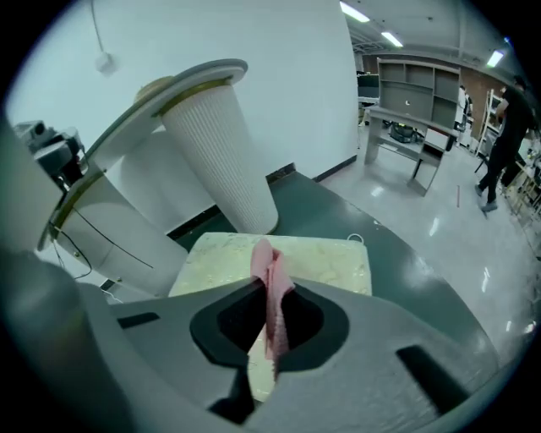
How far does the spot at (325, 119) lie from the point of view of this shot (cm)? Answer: That's 97.3 centimetres.
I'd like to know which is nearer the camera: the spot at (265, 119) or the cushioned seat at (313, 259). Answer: The cushioned seat at (313, 259), by the look of it.
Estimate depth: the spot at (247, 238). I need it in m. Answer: 0.235 metres from the camera.
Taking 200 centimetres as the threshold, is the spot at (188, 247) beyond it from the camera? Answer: No.
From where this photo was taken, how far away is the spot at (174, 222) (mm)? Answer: It's 871 millimetres away.
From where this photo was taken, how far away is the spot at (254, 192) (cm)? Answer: Estimated at 54.1 centimetres.
